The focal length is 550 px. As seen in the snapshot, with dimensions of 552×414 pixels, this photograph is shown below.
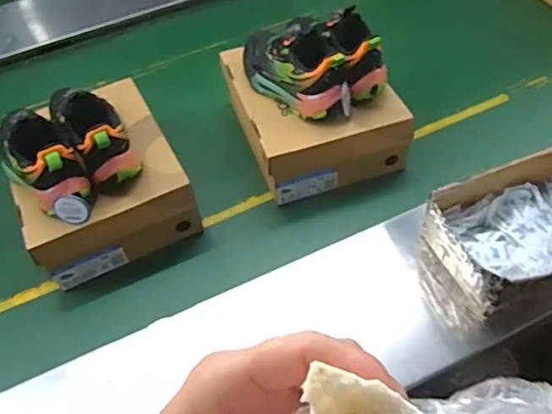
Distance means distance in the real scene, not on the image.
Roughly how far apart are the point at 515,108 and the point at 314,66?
45.3cm

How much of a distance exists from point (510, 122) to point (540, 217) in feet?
0.94

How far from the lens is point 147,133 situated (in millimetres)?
873

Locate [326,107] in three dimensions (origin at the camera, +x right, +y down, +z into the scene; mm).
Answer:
(76, -151, 835)

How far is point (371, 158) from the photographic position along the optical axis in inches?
35.17

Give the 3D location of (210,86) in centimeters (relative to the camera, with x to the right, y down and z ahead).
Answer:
(-14.1, -26.0, 118.5)

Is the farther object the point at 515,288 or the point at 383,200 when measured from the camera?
the point at 383,200

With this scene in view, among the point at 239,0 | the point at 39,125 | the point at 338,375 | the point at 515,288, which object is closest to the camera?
the point at 338,375

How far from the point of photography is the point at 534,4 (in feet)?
4.13

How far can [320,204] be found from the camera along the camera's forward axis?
907 mm

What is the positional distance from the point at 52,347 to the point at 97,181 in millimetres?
244

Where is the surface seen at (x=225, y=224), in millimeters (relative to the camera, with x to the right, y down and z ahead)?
(-82, 28, 897)

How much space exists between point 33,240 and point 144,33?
73.8 cm

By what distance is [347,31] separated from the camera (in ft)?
2.73

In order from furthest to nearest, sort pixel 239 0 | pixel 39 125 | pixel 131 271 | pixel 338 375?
pixel 239 0, pixel 131 271, pixel 39 125, pixel 338 375

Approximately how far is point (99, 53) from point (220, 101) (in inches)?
14.53

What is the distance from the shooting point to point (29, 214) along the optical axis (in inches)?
30.93

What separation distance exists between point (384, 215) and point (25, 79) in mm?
924

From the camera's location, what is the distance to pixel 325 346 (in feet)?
0.63

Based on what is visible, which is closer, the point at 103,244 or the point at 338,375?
the point at 338,375

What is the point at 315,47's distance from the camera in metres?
0.82

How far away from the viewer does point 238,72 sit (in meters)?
0.95
